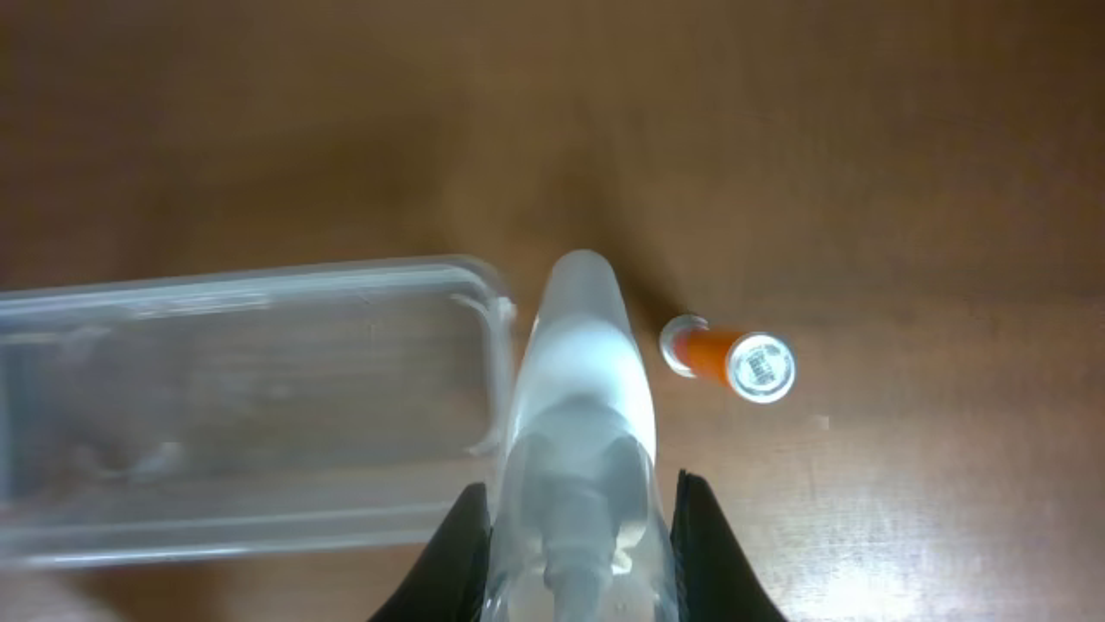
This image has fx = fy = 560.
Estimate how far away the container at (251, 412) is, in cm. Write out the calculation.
True span ≈ 18.6 cm
Opposite edges: (244, 273), (264, 550)
Span in the image = sqrt((264 - 244)^2 + (550 - 273)^2) = 278 px
Distance from the camera = focal length * true span / span in the image = 560 * 18.6 / 278 = 37.5 cm
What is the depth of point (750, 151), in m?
0.359
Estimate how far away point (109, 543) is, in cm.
37.7
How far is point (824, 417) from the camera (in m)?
0.358
